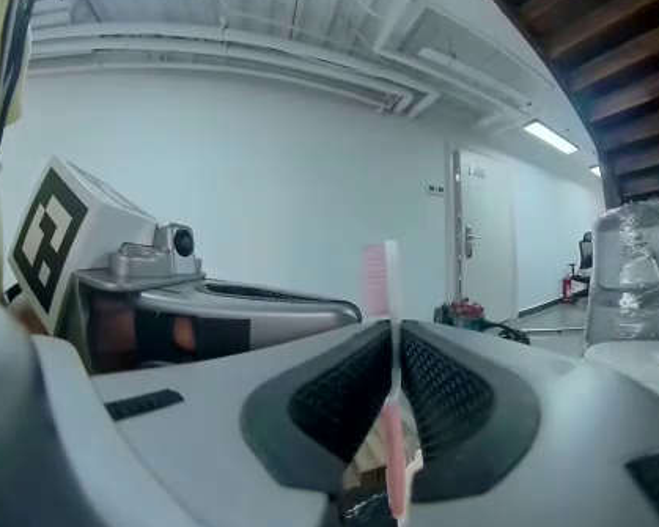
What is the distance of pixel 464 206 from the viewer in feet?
7.052

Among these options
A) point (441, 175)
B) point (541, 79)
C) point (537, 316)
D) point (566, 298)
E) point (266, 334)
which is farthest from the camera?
point (566, 298)

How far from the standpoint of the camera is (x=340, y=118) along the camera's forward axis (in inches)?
73.38

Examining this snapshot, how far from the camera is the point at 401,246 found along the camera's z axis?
2056 millimetres

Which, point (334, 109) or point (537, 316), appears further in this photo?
point (537, 316)

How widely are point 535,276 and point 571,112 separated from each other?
224.7 centimetres

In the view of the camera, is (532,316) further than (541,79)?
Yes

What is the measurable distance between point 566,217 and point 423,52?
368.7 cm

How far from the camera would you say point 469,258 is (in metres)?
2.203

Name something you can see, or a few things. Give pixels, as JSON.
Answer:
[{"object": "toothbrush", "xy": [390, 422]}]

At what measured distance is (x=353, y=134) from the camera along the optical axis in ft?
6.225

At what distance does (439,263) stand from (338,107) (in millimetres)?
1765

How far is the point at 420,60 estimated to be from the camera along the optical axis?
1277mm

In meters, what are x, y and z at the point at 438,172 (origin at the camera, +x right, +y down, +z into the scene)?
(1.071, -0.904, 2.087)

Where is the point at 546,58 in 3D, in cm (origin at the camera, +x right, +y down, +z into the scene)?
(124.8, -119.9, 68.6)

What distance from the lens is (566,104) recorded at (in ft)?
4.447

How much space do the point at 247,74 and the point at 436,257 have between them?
2409 mm

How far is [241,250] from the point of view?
1811 millimetres
